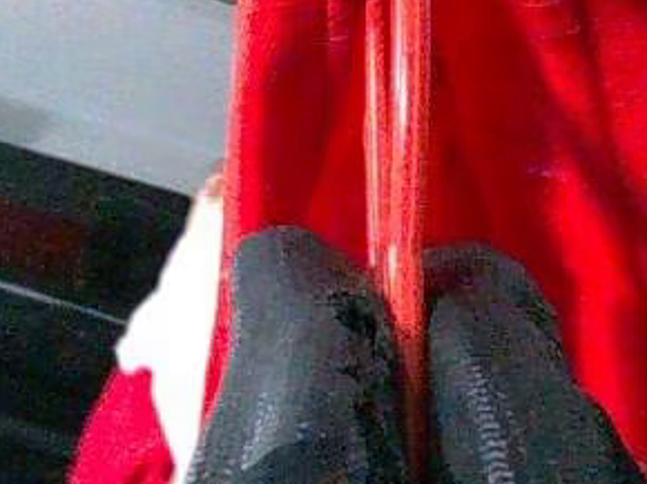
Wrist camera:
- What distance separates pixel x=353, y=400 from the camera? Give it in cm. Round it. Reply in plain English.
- The picture puts pixel x=353, y=400 at a depth of 7 centimeters.
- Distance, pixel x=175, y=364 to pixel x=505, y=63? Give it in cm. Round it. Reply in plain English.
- The 3D distance between pixel x=175, y=364 and pixel x=505, y=63 comes to 42 centimeters.
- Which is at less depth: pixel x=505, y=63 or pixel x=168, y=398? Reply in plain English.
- Looking at pixel x=505, y=63 and pixel x=168, y=398, what sits nearer the lens is pixel x=505, y=63.
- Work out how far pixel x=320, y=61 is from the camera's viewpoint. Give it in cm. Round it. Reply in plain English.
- The picture puts pixel x=320, y=61 at a depth of 13 centimeters.
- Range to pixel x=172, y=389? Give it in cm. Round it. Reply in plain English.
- The distance between the lens and pixel x=172, y=389 is 53 centimeters.
